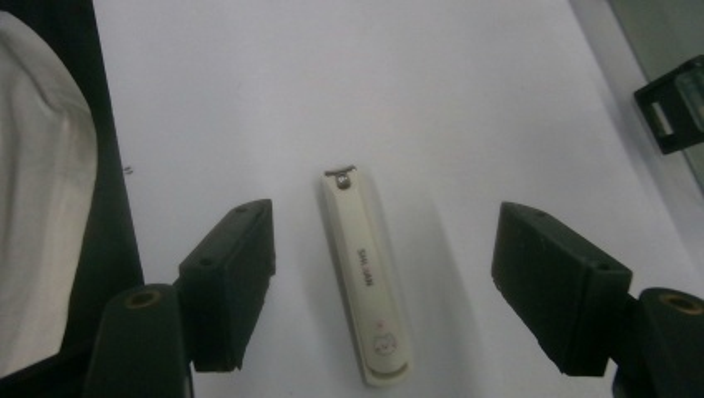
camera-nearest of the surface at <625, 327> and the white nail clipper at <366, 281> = surface at <625, 327>
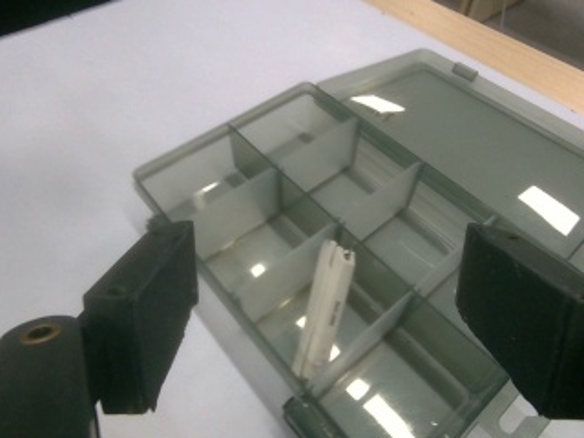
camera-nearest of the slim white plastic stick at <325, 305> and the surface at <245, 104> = slim white plastic stick at <325, 305>
